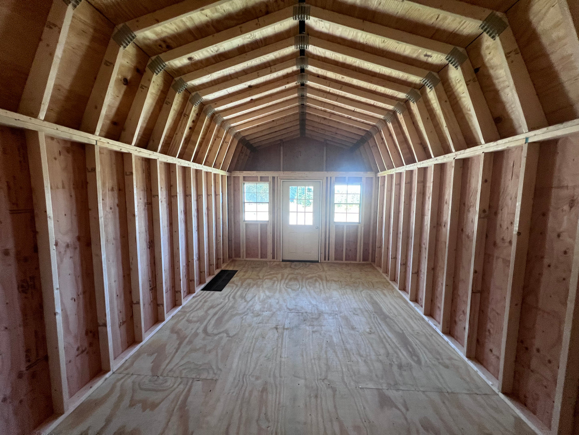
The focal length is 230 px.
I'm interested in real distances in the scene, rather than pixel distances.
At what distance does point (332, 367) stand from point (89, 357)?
7.13 ft

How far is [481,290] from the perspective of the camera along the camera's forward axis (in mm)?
2275

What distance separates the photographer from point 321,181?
5656 mm

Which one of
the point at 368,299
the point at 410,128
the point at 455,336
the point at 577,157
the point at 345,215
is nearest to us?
the point at 577,157

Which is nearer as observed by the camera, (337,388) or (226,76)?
(337,388)

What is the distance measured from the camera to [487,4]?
161cm

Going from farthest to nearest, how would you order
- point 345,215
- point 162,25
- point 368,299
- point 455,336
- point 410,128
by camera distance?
point 345,215
point 368,299
point 410,128
point 455,336
point 162,25

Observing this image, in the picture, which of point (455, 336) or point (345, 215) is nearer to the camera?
point (455, 336)

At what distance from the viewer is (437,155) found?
2908mm

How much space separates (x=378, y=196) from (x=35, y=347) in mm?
5478

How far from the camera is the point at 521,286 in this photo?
179 cm

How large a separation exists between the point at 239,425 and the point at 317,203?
4566 mm

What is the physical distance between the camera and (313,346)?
102 inches

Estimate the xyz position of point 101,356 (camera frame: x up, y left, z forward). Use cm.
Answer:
(-125, 170, 213)

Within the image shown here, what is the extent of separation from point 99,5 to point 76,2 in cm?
20

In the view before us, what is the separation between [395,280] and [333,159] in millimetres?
3294

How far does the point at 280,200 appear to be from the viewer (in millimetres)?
5742

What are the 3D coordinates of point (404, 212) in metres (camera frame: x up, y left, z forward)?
(0.08, -1.93, 3.93)

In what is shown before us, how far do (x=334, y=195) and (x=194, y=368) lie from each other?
4442mm

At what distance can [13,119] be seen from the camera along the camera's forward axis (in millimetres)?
1375

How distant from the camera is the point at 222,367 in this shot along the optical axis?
2.24 m

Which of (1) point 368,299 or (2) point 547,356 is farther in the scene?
(1) point 368,299

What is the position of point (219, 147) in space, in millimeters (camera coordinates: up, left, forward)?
(1276, 1280, 4285)
